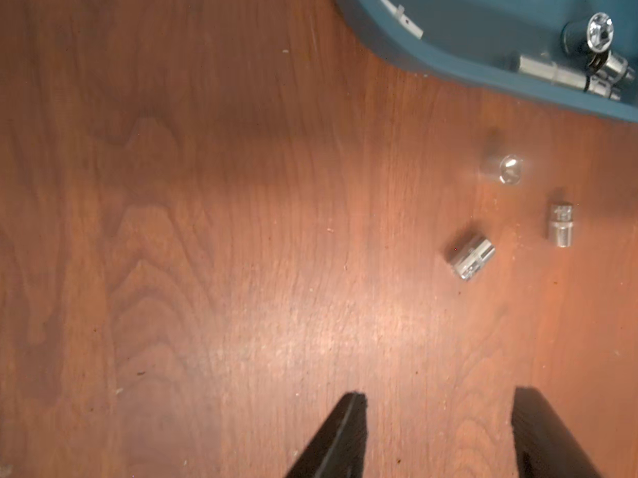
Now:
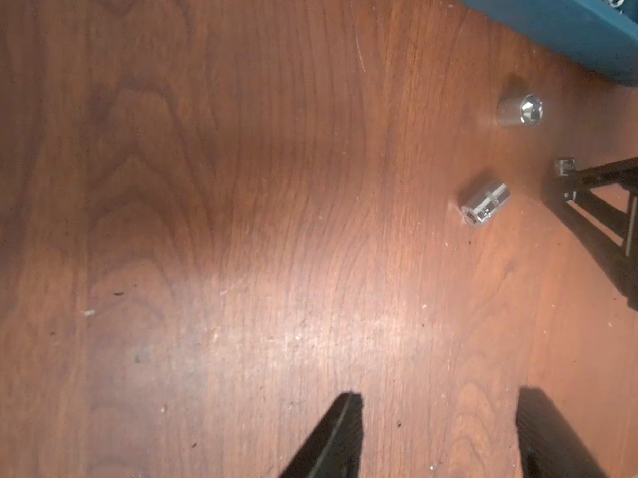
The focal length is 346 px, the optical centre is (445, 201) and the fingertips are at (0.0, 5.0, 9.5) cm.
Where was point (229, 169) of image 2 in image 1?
[225, 259]
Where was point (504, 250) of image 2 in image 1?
[496, 296]
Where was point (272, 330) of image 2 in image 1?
[274, 389]
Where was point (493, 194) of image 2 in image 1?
[477, 251]
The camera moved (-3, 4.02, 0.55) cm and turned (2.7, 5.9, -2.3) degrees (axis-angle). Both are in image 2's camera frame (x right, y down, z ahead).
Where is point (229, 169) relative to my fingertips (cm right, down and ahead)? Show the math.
In image 1: (225, 259)
Lens distortion: small
With the camera's turn undone = (225, 259) rotated by (-2.7, -5.9, 2.3) degrees = (166, 271)
Shift in y = 271 - 169 = 102 px
Pixels from centre = 271 - 201 = 70 px
Depth = (focal length · move down - pixels from centre · move ahead) / shift = (346 · 4.02 - 70 · 0.55) / 102 = (1390.92 - 38.5) / 102 = 1352.42 / 102 = 13.3 cm
Right of the camera = (x - centre x) · depth / focal length = (229 - 445) · 13.3 / 346 = -8.3 cm
Down from the camera = (y - centre y) · depth / focal length = (169 - 201) · 13.3 / 346 = -1.2 cm
Offset = (right, down, depth) - fingertips = (-8.3, -1.2, 13.3) - (0.0, 5.0, 9.5) = (-8.3, -6.2, 3.8) cm
Between the fingers? no
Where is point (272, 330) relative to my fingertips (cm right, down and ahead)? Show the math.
In image 1: (274, 389)
Lens distortion: small
With the camera's turn undone = (274, 389) rotated by (-2.7, -5.9, 2.3) degrees = (213, 415)
Shift in y = 415 - 330 = 85 px
Pixels from centre = 415 - 201 = 214 px
Depth = (focal length · move down - pixels from centre · move ahead) / shift = (346 · 4.02 - 214 · 0.55) / 85 = (1390.92 - 117.7) / 85 = 1273.22 / 85 = 15.0 cm
Right of the camera ≈ -7.4 cm
Down from the camera ≈ 5.2 cm
Offset = (right, down, depth) - fingertips = (-7.4, 5.2, 15.0) - (0.0, 5.0, 9.5) = (-7.4, 0.2, 5.5) cm
Between the fingers? no
